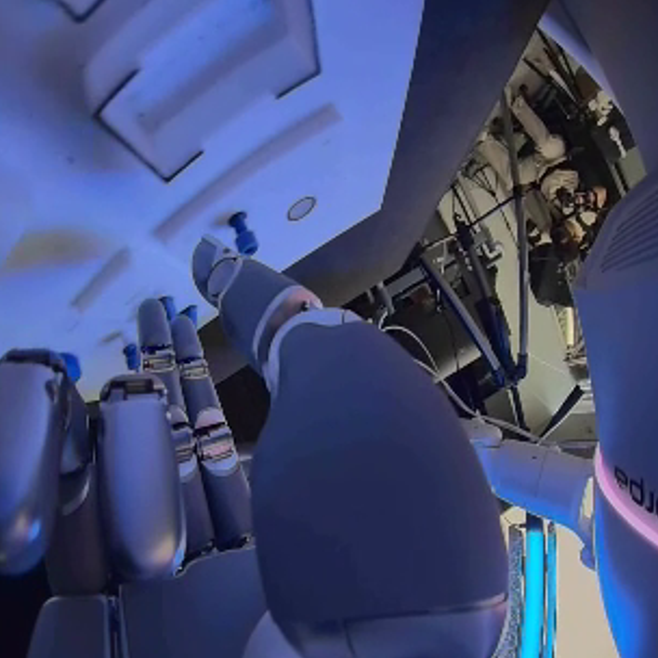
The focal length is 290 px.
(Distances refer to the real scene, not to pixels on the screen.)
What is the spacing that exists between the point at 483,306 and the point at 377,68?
71.1cm

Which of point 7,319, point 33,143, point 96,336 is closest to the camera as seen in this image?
point 33,143

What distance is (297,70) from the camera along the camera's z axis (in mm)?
88

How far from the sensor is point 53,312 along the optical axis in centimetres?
12.1

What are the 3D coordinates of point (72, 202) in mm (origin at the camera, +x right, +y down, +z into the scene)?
(-102, -47, 86)

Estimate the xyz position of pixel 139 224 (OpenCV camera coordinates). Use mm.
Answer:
(-94, -46, 125)

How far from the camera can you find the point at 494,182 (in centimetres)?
258.8

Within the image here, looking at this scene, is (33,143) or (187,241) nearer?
(33,143)

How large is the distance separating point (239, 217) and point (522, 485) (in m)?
0.513

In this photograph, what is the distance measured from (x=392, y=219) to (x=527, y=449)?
37.7cm

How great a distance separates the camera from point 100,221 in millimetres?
105

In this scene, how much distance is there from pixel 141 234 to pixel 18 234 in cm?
6.5

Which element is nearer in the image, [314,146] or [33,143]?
[33,143]

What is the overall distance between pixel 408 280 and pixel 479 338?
2.463 ft

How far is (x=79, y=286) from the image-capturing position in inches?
4.88

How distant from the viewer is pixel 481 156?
245.7cm

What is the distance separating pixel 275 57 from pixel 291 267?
0.223 m

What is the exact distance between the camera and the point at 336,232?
0.288 meters

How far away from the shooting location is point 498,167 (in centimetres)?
232.6

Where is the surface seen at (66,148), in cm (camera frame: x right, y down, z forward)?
(-8.7, -5.6, 6.8)

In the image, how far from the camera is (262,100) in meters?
0.094

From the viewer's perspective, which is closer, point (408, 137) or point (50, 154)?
point (50, 154)

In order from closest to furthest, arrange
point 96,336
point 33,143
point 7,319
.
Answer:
point 33,143
point 7,319
point 96,336
